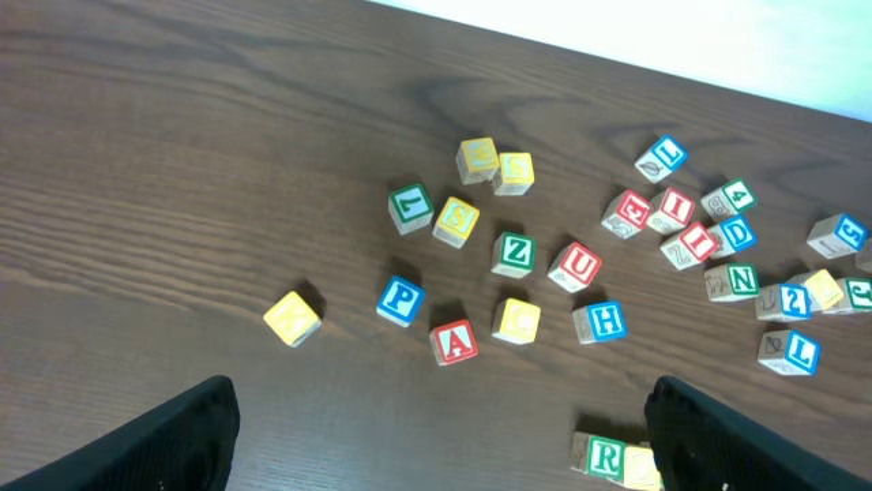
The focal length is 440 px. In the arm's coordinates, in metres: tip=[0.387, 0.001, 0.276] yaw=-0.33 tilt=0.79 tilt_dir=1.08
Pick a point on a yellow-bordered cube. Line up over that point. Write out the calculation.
Yellow-bordered cube: pixel (515, 322)
Spot straight below the gripper: (381, 396)
Gap right in the image ≈ 0.105 m
Gap up in the image ≈ 0.058 m
Image right, in the arm's axes = (cos(yaw), sin(yaw)) = (cos(-0.33), sin(-0.33)) = (0.946, -0.324)
Image up, in the arm's axes = (-sin(yaw), cos(yaw)) = (0.324, 0.946)
Move = gap right × image right + gap up × image up = 0.105 × (0.946, -0.324) + 0.058 × (0.324, 0.946) = (0.118, 0.021) m
New position = tip + move = (0.387, 0.001) + (0.118, 0.021) = (0.505, 0.022) m
Distance to move = √(0.118² + 0.021²) = 0.120 m
Lined up before the move (within 0.02 m)? 0.120 ≥ 0.02, so no
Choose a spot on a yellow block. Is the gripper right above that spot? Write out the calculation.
Yellow block: pixel (641, 468)
Spot straight below the gripper: (381, 396)
Gap right in the image ≈ 0.202 m
Gap up in the image ≈ -0.052 m
Image right, in the arm's axes = (cos(yaw), sin(yaw)) = (cos(-0.33), sin(-0.33)) = (0.946, -0.324)
Image up, in the arm's axes = (-sin(yaw), cos(yaw)) = (0.324, 0.946)
Move = gap right × image right + gap up × image up = 0.202 × (0.946, -0.324) + (-0.052) × (0.324, 0.946) = (0.174, -0.115) m
New position = tip + move = (0.387, 0.001) + (0.174, -0.115) = (0.561, -0.114) m
Distance to move = √(0.174² + (-0.115)²) = 0.209 m
Lined up (within 0.02 m)? 0.209 ≥ 0.02, so no
